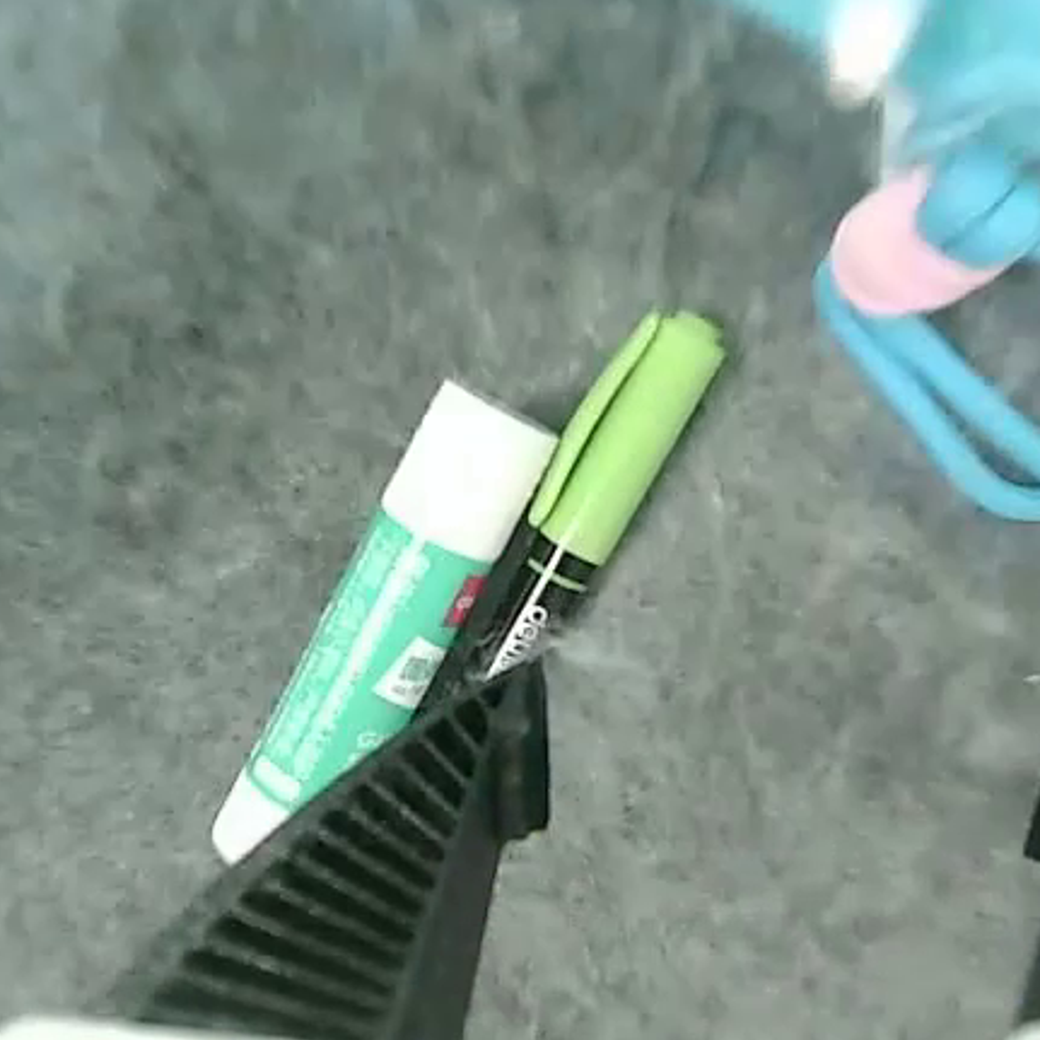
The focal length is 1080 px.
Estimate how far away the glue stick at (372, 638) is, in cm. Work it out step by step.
Real size ≈ 1.9 cm
Endpoints: (324, 614), (435, 671)
Apparent size = √((435 - 324)² + (671 - 614)²) = 125 px
Depth = focal length × real size / apparent size = 1080 × 1.9 / 125 = 16.4 cm
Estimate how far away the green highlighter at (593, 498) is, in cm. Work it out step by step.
Real size ≈ 1.5 cm
Endpoints: (549, 472), (630, 519)
Apparent size = √((630 - 549)² + (519 - 472)²) = 94 px
Depth = focal length × real size / apparent size = 1080 × 1.5 / 94 = 17.2 cm
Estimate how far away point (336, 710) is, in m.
0.166
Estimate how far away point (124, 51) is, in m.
0.171
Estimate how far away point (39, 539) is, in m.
0.180
